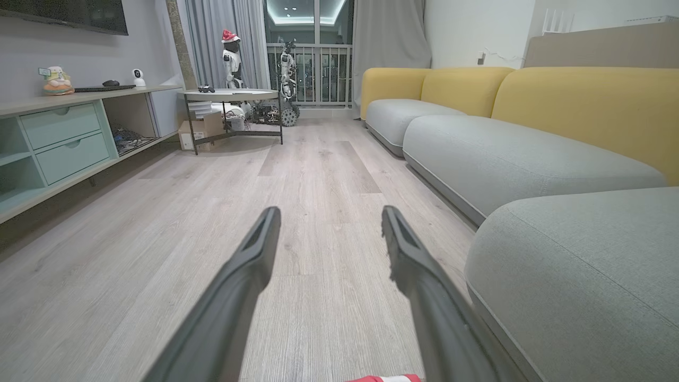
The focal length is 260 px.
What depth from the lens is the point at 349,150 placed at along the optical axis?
2249mm

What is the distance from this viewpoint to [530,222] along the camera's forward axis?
527 millimetres

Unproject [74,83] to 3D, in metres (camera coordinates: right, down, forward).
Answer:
(-1.641, -0.618, 1.535)

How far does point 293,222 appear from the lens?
1165mm

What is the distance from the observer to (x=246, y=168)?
1801mm

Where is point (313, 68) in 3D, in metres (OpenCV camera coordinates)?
(-0.361, -1.702, 3.864)

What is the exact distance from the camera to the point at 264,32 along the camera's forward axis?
133.70 inches

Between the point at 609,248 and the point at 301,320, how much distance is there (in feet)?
2.224

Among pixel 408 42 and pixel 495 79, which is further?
pixel 408 42

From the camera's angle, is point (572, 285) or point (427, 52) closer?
point (572, 285)

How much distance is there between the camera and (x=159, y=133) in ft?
6.155

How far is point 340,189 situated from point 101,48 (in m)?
1.959

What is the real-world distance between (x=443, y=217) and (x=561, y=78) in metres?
0.968

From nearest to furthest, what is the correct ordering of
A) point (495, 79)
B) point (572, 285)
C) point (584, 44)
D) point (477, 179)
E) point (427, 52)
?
point (572, 285)
point (477, 179)
point (584, 44)
point (495, 79)
point (427, 52)

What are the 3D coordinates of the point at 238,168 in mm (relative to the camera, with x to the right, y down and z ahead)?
(-686, -92, 1800)

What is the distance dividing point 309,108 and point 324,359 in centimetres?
367.1

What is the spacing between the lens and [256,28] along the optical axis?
3353mm

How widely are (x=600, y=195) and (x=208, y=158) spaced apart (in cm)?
219.0

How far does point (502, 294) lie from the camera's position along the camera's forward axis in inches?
21.49

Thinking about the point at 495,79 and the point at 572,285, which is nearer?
the point at 572,285

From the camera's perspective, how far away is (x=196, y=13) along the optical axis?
3.031 metres

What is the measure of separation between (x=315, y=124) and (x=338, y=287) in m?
2.738

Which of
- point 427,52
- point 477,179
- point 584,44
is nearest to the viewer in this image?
point 477,179
